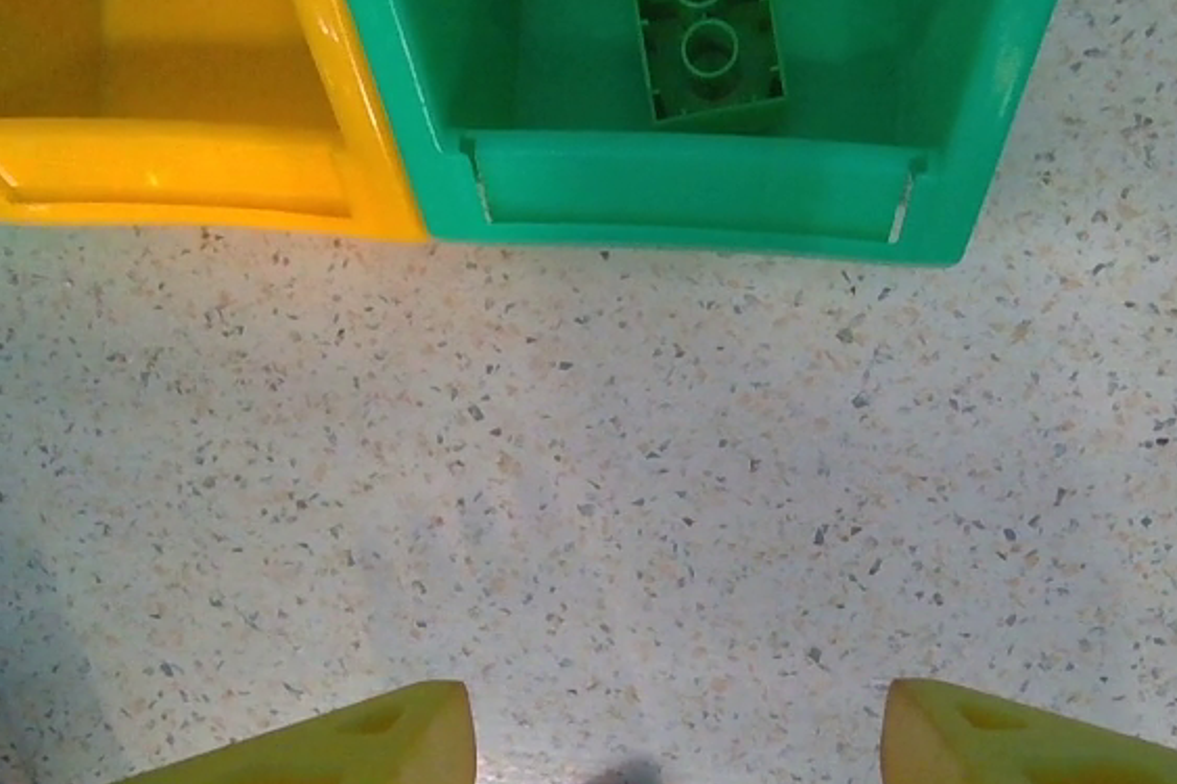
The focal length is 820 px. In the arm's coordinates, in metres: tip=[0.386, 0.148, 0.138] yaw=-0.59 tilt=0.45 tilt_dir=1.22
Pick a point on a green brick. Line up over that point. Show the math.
Green brick: pixel (703, 11)
Spot straight below the gripper: (726, 538)
Gap right in the image ≈ -0.003 m
Gap up in the image ≈ 0.125 m
Image right, in the arm's axes = (cos(yaw), sin(yaw)) = (cos(-0.59), sin(-0.59)) = (0.831, -0.556)
Image up, in the arm's axes = (-sin(yaw), cos(yaw)) = (0.556, 0.831)
Move = gap right × image right + gap up × image up = -0.003 × (0.831, -0.556) + 0.125 × (0.556, 0.831) = (0.067, 0.106) m
New position = tip + move = (0.386, 0.148) + (0.067, 0.106) = (0.453, 0.254) m
Length of the move = √(0.067² + 0.106²) = 0.125 m
Lined up before moving (within 0.02 m)? 0.125 ≥ 0.02, so no
